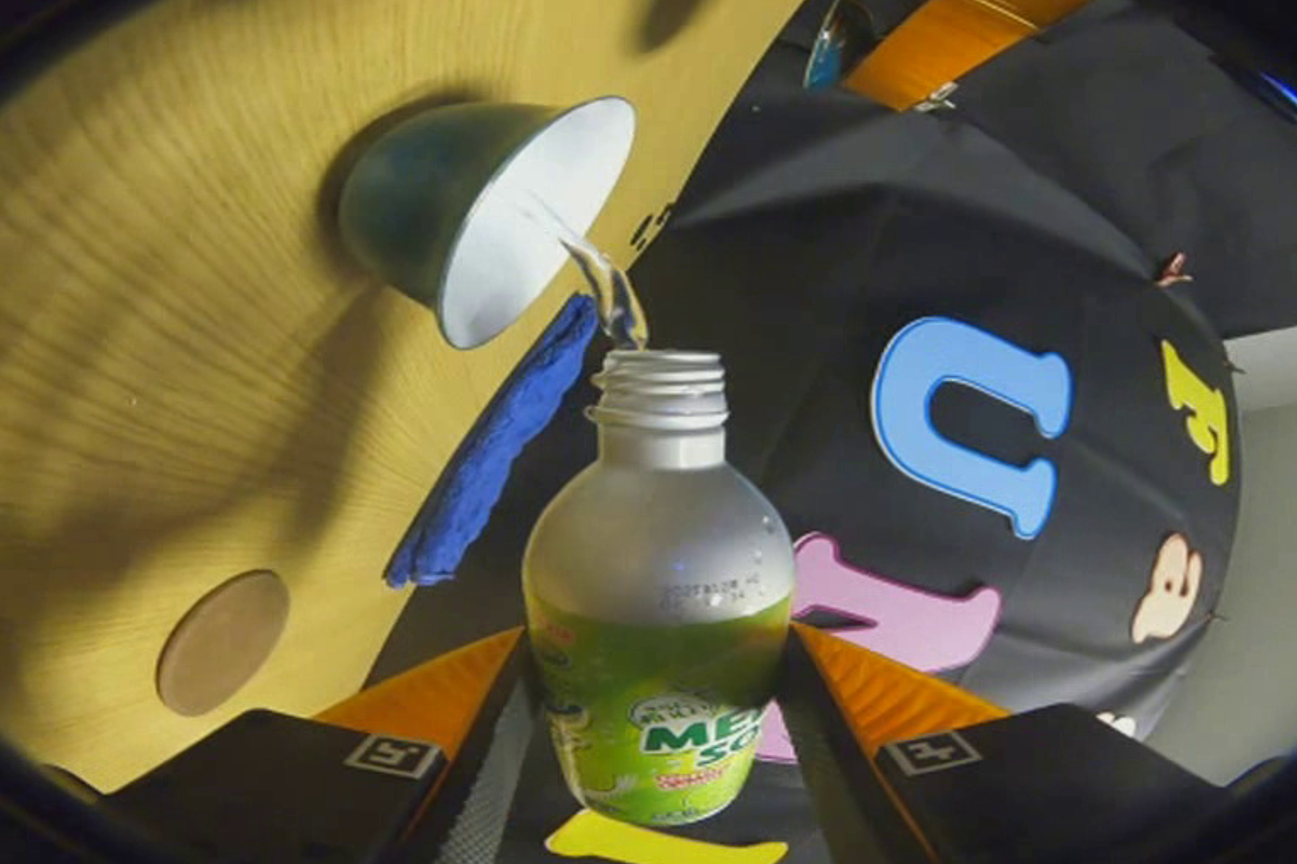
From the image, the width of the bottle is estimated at 5.8 centimetres.
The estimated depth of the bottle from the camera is 10.7 centimetres.
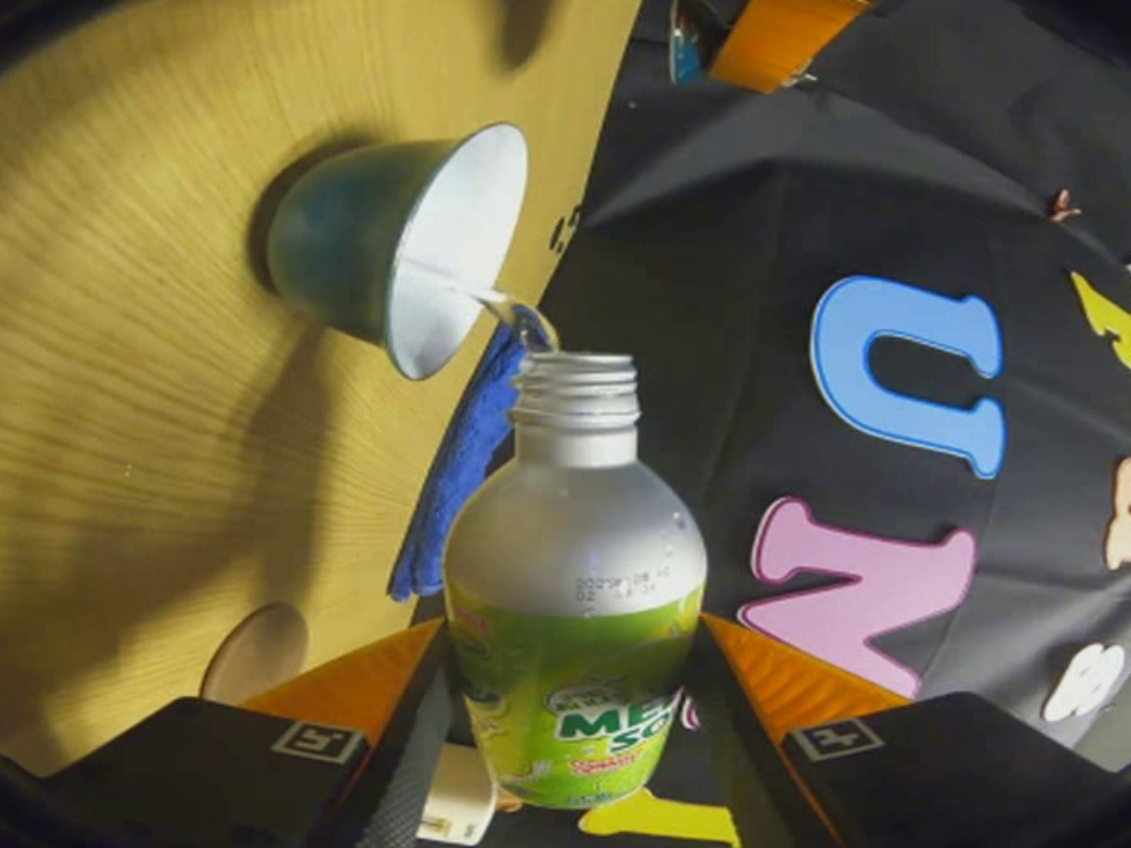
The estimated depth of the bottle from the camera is 10.7 centimetres.
